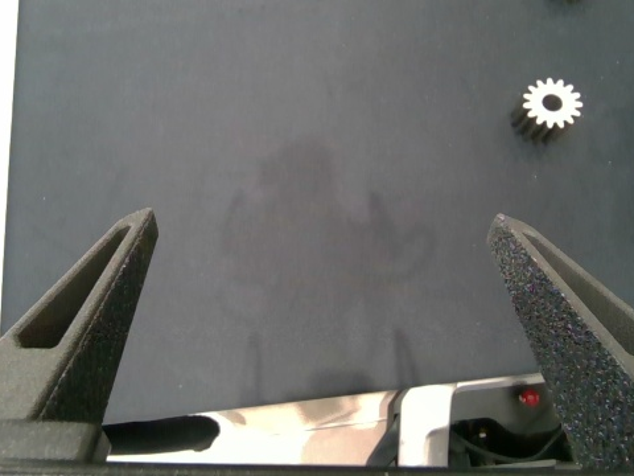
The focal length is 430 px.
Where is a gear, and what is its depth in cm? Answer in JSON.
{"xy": [542, 118], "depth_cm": 32.0}
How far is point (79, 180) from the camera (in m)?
0.371
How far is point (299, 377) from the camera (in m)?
0.316
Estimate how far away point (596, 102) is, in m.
0.343
